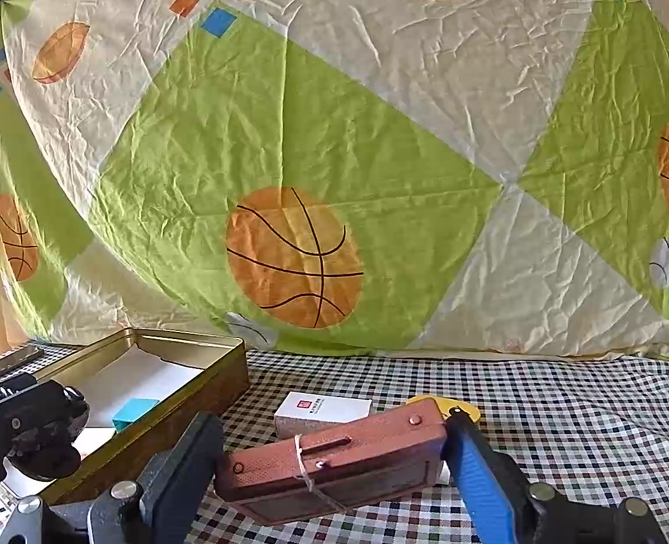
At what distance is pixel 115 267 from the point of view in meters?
0.46

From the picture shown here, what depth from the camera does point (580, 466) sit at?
20.3 centimetres

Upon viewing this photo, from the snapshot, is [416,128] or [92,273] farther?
[92,273]

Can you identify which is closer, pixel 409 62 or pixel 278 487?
pixel 278 487

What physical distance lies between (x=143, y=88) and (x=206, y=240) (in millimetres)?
232

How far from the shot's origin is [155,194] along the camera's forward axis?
0.40 meters

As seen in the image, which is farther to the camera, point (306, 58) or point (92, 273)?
point (92, 273)

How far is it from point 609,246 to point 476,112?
22.3cm

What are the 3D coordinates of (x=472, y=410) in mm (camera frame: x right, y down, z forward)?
(111, 108, 258)

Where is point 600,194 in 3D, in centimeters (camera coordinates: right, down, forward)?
(31.5, -10.5, 33.6)

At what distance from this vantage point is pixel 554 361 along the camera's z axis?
380mm

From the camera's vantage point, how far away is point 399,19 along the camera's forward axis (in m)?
0.34

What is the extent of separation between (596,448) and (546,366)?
0.15 m

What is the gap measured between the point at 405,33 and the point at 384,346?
37.0cm

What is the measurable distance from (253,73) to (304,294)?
267mm

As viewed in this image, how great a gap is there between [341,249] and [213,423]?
0.981 feet

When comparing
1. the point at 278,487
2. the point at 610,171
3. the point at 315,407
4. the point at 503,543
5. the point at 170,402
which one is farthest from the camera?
the point at 610,171

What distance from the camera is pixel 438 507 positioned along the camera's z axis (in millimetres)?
192

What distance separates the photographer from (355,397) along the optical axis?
344mm

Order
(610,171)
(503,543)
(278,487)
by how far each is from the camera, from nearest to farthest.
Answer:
(503,543), (278,487), (610,171)

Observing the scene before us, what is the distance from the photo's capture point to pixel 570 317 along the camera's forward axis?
364 millimetres

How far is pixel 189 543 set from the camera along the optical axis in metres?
0.16

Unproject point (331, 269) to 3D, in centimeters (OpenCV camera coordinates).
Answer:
(-0.3, -0.3, 39.3)
